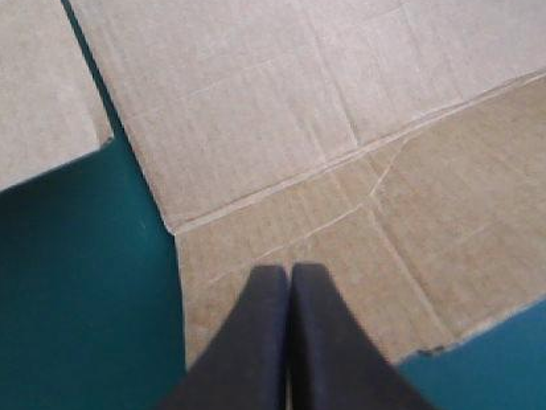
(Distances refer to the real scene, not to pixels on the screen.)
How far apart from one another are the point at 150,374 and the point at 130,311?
0.078ft

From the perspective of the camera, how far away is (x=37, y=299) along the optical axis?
242 mm

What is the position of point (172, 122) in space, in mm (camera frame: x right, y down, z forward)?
(-36, -30, 236)

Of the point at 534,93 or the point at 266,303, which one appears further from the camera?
the point at 534,93

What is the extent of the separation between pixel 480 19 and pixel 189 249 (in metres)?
0.133

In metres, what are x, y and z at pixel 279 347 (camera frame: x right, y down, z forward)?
(0.001, 0.019, 0.092)

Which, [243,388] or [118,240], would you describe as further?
[118,240]

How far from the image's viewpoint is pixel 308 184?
0.235 meters

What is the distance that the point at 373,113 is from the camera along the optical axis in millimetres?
235

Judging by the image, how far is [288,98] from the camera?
0.770 feet

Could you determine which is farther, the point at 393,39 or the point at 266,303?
the point at 393,39

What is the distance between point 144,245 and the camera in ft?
0.783

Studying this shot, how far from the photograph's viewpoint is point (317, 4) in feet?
0.757

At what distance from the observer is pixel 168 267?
23.9 centimetres

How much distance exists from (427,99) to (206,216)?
0.297ft

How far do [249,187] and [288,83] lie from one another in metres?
0.040

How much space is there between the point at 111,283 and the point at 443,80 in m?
0.140

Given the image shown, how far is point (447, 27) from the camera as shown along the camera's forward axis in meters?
0.230

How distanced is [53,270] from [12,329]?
0.026 metres

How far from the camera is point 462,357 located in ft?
0.796

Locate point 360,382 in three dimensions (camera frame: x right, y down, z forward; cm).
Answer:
(1.0, 2.1, 8.1)
